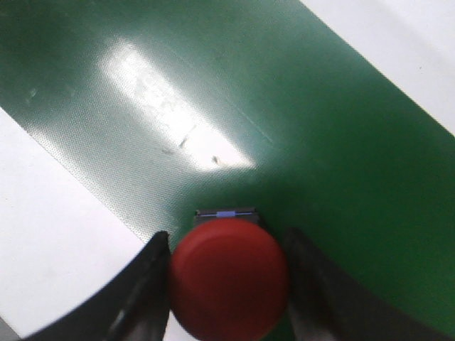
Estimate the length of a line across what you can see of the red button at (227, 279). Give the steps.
Actual span ≈ 3.4 cm
Opposite edges: (169, 279), (288, 279)
Apparent span = 288 - 169 = 119 px
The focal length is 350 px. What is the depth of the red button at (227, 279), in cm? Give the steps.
Depth = focal length × actual span / apparent span = 350 × 3.4 / 119 = 10.0 cm
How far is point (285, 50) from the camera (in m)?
0.186
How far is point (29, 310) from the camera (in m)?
0.252
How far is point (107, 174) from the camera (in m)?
0.184
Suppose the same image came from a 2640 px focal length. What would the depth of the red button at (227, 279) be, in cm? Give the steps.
Depth = focal length × actual span / apparent span = 2640 × 3.4 / 119 = 75.4 cm
